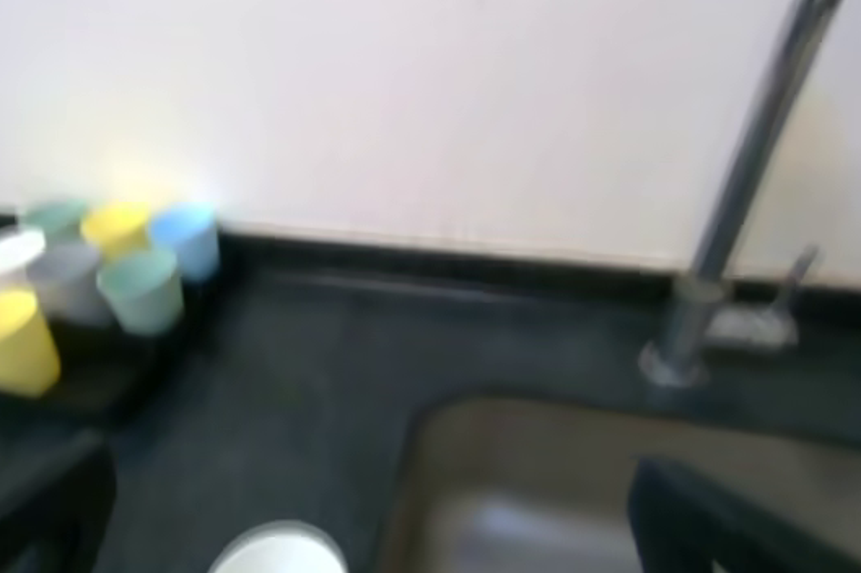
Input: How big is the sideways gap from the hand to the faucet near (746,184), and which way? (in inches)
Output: 10.2 to the right
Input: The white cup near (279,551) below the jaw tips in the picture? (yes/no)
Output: yes
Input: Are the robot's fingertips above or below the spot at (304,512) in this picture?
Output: above
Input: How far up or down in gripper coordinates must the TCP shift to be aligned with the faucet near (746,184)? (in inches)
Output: 1.6 down
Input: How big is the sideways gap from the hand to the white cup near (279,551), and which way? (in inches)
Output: 2.2 to the left
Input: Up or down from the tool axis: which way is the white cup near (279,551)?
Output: down
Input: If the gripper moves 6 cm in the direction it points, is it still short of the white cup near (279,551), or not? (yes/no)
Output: yes
